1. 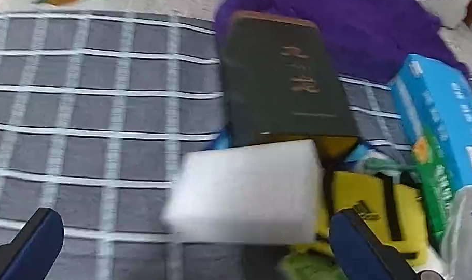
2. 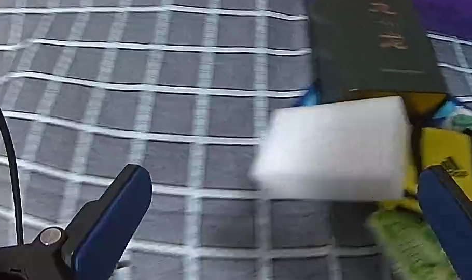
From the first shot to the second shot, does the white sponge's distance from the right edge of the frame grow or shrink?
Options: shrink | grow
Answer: shrink
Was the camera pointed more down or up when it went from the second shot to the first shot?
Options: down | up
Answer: up
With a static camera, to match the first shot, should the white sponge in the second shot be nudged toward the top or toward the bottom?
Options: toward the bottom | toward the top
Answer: toward the bottom
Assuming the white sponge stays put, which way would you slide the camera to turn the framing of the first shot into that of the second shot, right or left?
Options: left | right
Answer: left
